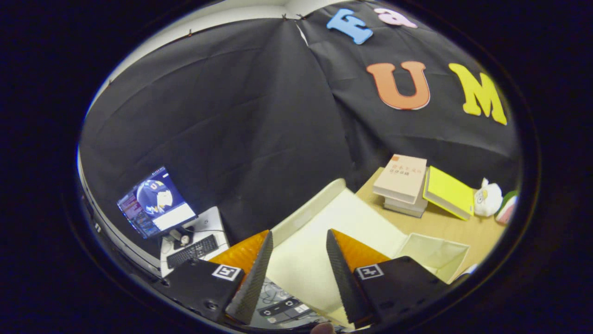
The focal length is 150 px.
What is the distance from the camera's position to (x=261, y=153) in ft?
2.503

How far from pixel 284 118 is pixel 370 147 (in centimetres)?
56.6

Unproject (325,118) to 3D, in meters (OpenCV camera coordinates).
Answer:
(0.151, -0.361, 0.857)

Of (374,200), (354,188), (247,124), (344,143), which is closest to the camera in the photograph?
(374,200)

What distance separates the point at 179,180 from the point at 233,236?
0.504m

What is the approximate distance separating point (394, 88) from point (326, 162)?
670 mm

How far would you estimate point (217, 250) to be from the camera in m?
0.443

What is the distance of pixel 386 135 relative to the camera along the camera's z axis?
2.404 ft

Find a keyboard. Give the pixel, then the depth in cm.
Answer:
(192,251), 41.9 cm

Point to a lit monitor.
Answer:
(155, 202)

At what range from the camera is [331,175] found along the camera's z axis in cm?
98.5

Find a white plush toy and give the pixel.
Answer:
[488,198]

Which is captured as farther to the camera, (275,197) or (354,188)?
(354,188)

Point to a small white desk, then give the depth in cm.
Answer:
[208, 223], 63.1 cm

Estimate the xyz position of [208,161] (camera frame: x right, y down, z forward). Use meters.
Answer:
(-0.463, -0.053, 0.643)

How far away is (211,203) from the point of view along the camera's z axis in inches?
27.51

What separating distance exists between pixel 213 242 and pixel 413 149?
109.8 cm

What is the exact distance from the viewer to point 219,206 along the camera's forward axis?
0.729 m

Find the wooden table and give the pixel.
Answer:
[444, 225]

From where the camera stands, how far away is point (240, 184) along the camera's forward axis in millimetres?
756

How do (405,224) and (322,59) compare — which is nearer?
(405,224)

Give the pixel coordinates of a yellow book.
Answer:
(448, 192)

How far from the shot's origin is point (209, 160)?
64.7 cm
